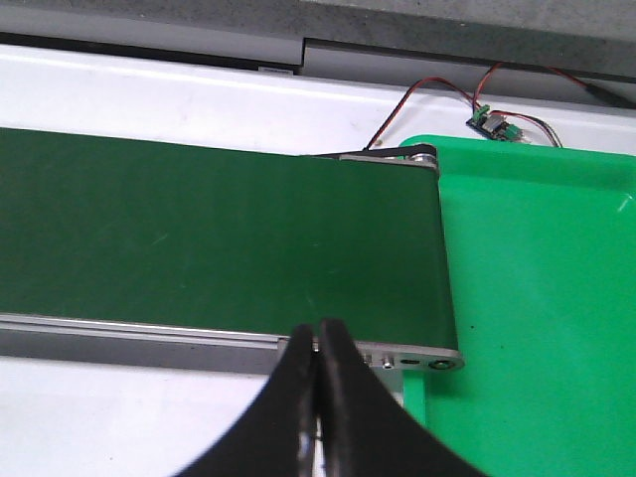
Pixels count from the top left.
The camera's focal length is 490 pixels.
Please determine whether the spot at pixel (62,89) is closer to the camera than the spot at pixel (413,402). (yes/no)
No.
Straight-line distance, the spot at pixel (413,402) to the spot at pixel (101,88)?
41.2 cm.
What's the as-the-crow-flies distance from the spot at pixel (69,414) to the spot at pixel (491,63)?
48.7 cm.
